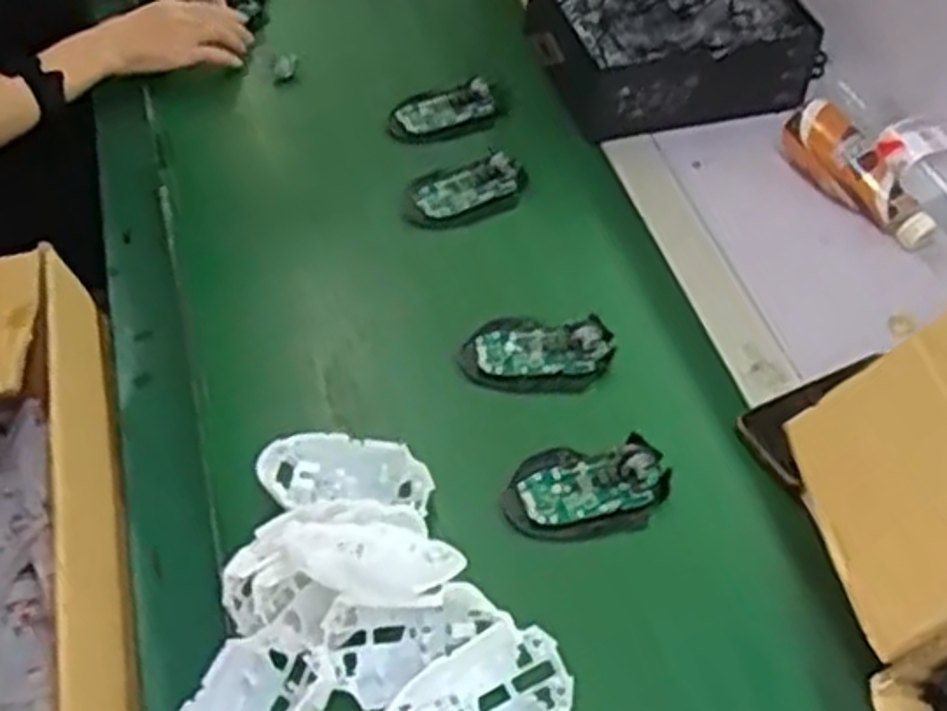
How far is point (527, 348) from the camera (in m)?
0.834
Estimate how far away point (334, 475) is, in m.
0.734
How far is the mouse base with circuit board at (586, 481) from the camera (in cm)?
77.2
